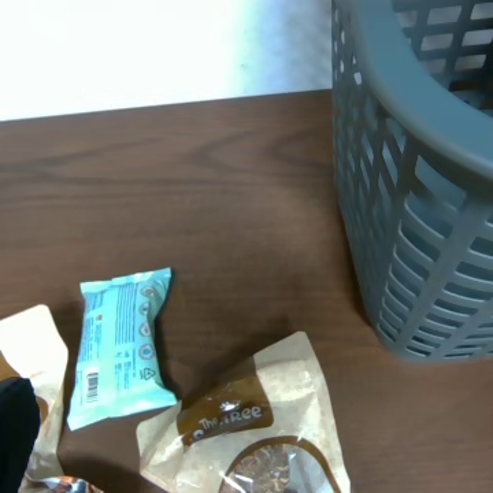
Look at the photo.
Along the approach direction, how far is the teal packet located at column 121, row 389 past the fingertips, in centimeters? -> around 18.9 cm
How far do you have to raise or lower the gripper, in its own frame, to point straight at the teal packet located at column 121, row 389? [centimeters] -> down: 17.8 cm
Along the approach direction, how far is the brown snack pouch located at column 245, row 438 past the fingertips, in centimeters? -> around 14.5 cm
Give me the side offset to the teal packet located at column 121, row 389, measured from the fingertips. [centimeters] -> left: 9.7 cm
